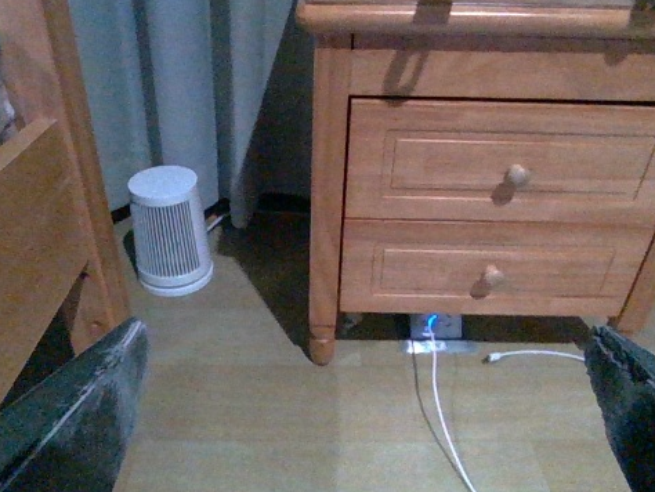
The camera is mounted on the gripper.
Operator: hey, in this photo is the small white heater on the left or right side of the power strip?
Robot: left
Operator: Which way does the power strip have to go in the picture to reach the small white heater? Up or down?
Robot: up
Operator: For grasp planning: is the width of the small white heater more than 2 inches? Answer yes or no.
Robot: yes
